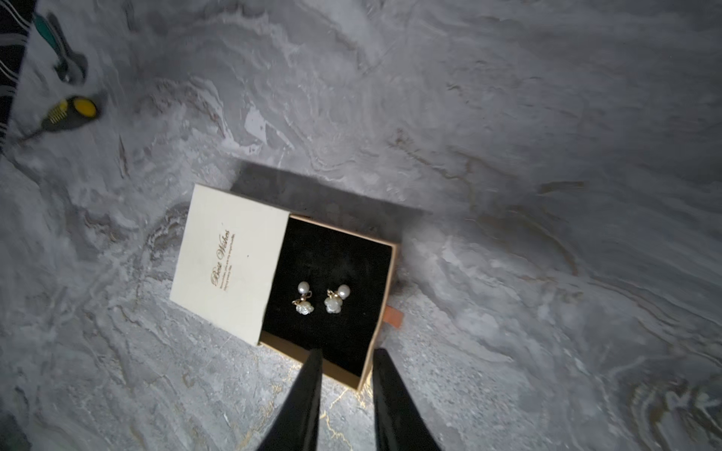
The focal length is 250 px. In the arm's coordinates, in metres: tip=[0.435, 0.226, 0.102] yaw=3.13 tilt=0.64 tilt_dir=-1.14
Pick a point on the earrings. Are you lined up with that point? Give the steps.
Earrings: at (334, 302)
Where the gripper would land if it went straight down: (383, 319)
Error right in the image: about -0.033 m
Error up in the image: about 0.008 m
Image right, in the arm's axes = (cos(yaw), sin(yaw)) = (cos(3.13), sin(3.13)) = (-1.000, 0.012)
Image up, in the arm's axes = (-sin(yaw), cos(yaw)) = (-0.012, -1.000)
Move = error right * image right + error up * image up = -0.033 * (-1.000, 0.012) + 0.008 * (-0.012, -1.000) = (0.033, -0.008) m
Target = tip + move = (0.435, 0.226) + (0.033, -0.008) = (0.468, 0.218) m
Distance to move = sqrt(0.033^2 + (-0.008)^2) = 0.034 m
Lined up (within 0.02 m)? 0.034 >= 0.02, so no
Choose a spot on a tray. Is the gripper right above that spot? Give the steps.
Tray: at (384, 280)
Where the gripper would land if it went straight down: (383, 319)
Error right in the image: about 0.000 m
Error up in the image: about 0.022 m
Image right, in the arm's axes = (cos(yaw), sin(yaw)) = (cos(3.13), sin(3.13)) = (-1.000, 0.012)
Image up, in the arm's axes = (-sin(yaw), cos(yaw)) = (-0.012, -1.000)
Move = error right * image right + error up * image up = 0.000 * (-1.000, 0.012) + 0.022 * (-0.012, -1.000) = (0.000, -0.022) m
Target = tip + move = (0.435, 0.226) + (0.000, -0.022) = (0.435, 0.204) m
Distance to move = sqrt(0.000^2 + (-0.022)^2) = 0.022 m
Lined up (within 0.02 m)? 0.022 >= 0.02, so no
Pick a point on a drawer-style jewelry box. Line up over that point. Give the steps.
Drawer-style jewelry box: at (232, 254)
Where the gripper would land if it went straight down: (383, 319)
Error right in the image: about -0.107 m
Error up in the image: about 0.037 m
Image right, in the arm's axes = (cos(yaw), sin(yaw)) = (cos(3.13), sin(3.13)) = (-1.000, 0.012)
Image up, in the arm's axes = (-sin(yaw), cos(yaw)) = (-0.012, -1.000)
Move = error right * image right + error up * image up = -0.107 * (-1.000, 0.012) + 0.037 * (-0.012, -1.000) = (0.107, -0.038) m
Target = tip + move = (0.435, 0.226) + (0.107, -0.038) = (0.542, 0.188) m
Distance to move = sqrt(0.107^2 + (-0.038)^2) = 0.114 m
Lined up before moving (within 0.02 m)? 0.114 >= 0.02, so no
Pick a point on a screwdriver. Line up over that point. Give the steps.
Screwdriver: at (72, 113)
Where the gripper would land if it went straight down: (383, 319)
Error right in the image: about -0.354 m
Error up in the image: about 0.180 m
Image right, in the arm's axes = (cos(yaw), sin(yaw)) = (cos(3.13), sin(3.13)) = (-1.000, 0.012)
Image up, in the arm's axes = (-sin(yaw), cos(yaw)) = (-0.012, -1.000)
Move = error right * image right + error up * image up = -0.354 * (-1.000, 0.012) + 0.180 * (-0.012, -1.000) = (0.352, -0.184) m
Target = tip + move = (0.435, 0.226) + (0.352, -0.184) = (0.787, 0.042) m
Distance to move = sqrt(0.352^2 + (-0.184)^2) = 0.397 m
Lined up before moving (within 0.02 m)? 0.397 >= 0.02, so no
